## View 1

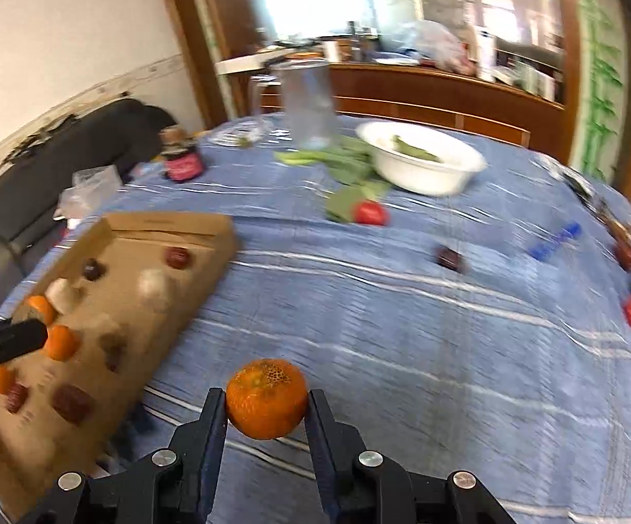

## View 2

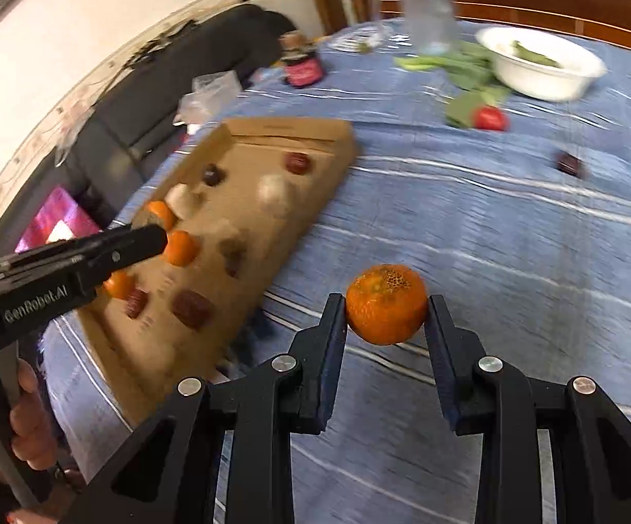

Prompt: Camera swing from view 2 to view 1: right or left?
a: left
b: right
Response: b

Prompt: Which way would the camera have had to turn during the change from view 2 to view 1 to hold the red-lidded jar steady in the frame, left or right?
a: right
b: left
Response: b

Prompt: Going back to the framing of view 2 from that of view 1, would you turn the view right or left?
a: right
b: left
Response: b

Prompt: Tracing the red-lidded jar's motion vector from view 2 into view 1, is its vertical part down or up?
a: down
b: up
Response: a

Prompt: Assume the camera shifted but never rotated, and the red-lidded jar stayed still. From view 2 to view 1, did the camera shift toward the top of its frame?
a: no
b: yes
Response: b

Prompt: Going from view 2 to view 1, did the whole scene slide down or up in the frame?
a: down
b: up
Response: a

